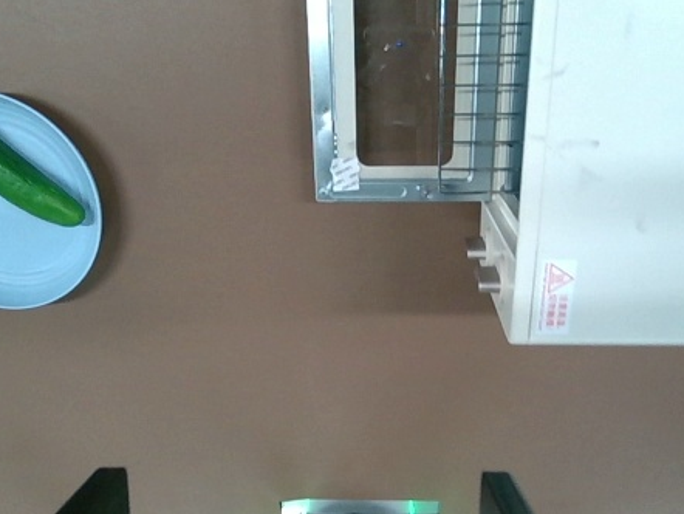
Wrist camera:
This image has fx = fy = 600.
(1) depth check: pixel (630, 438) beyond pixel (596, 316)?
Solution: Yes
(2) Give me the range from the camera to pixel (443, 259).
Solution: About 61.9 cm
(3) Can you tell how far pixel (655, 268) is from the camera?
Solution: About 38.9 cm
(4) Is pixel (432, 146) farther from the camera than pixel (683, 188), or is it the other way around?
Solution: Pixel (432, 146)
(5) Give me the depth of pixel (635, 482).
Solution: About 69.4 cm
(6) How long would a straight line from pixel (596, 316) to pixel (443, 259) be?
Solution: About 22.9 cm
